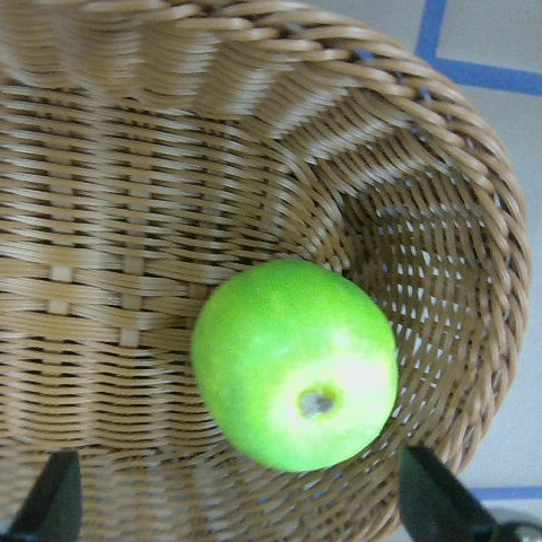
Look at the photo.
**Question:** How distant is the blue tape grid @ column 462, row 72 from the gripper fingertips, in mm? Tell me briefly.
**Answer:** Approximately 205 millimeters.

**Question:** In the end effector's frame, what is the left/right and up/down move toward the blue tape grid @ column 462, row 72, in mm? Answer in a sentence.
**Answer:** Go 111 millimeters right and 140 millimeters up.

